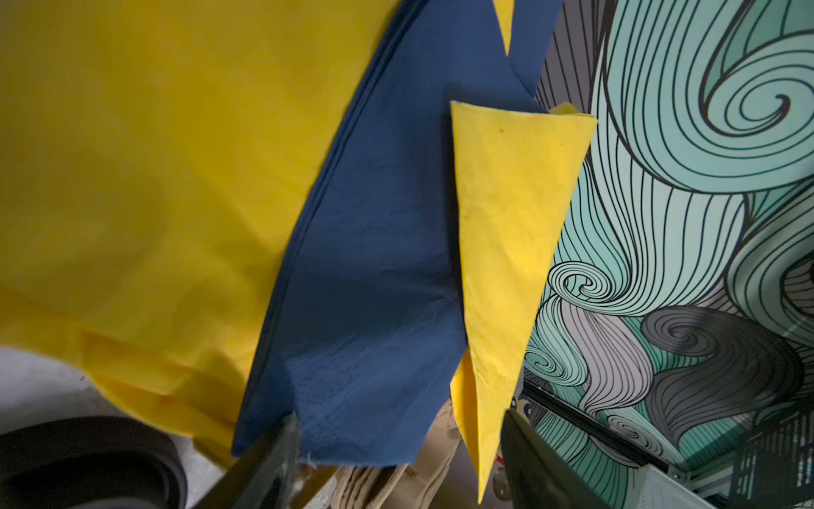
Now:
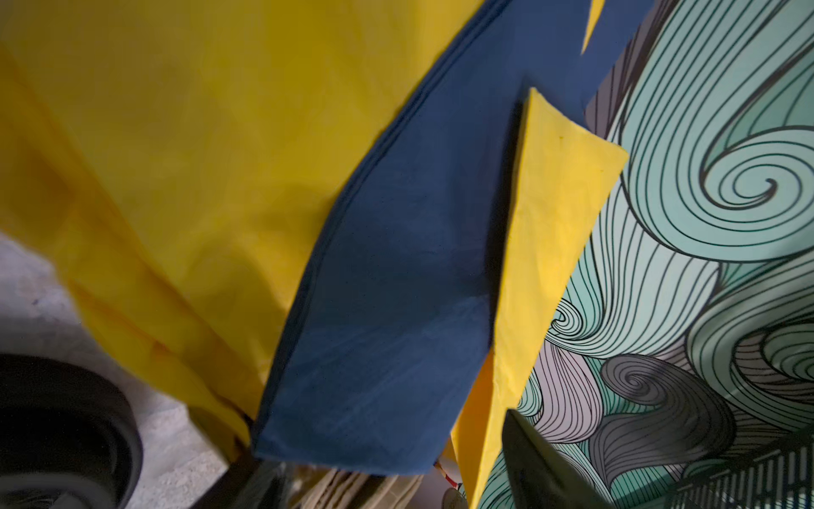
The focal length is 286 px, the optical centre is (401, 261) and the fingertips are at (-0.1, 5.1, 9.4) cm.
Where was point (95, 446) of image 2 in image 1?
[146, 475]
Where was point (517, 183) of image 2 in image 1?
[457, 190]
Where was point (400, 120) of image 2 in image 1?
[326, 172]
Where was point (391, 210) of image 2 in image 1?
[336, 248]
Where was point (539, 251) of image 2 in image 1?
[503, 240]
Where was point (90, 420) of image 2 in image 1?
[139, 456]
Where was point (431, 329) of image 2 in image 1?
[395, 339]
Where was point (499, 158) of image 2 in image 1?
[440, 169]
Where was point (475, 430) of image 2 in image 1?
[470, 417]
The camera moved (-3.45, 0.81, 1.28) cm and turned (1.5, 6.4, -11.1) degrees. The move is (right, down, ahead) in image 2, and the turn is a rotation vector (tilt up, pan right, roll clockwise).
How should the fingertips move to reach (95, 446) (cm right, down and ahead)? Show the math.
Same point in image 1: (146, 475)
Lens distortion: small
With the camera's turn undone = (146, 475) rotated by (-1.5, -6.4, 11.1) degrees = (31, 451)
Shift in x = 31 − 95 = -64 px
Pixels from centre = 31 − 401 = -370 px
Depth = (focal length × move right − pixels from centre × move ahead) / shift = (286 × (-3.45) − (-370) × 1.28) / (-64) = (-986.7 − (-473.6)) / (-64) = -513.1 / (-64) = 8.0 cm
Right of the camera ≈ -8.6 cm
Down from the camera ≈ 4.9 cm
From the fingertips = (right, down, depth) − fingertips = (-8.6, 4.9, 8.0) − (-0.1, 5.1, 9.4) = (-8.5, -0.2, -1.4) cm
Between the fingers? no
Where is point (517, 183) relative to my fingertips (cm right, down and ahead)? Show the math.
Same point in image 1: (457, 190)
Lens distortion: small
With the camera's turn undone = (457, 190) rotated by (-1.5, -6.4, 11.1) degrees = (436, 208)
Shift in x = 436 − 517 = -81 px
Pixels from centre = 436 − 401 = 35 px
Depth = (focal length × move right − pixels from centre × move ahead) / shift = (286 × (-3.45) − 35 × 1.28) / (-81) = (-986.7 − 44.8) / (-81) = -1031.5 / (-81) = 12.7 cm
Right of the camera ≈ 5.2 cm
Down from the camera ≈ -3.2 cm
From the fingertips = (right, down, depth) − fingertips = (5.2, -3.2, 12.7) − (-0.1, 5.1, 9.4) = (5.3, -8.3, 3.3) cm
Between the fingers? no
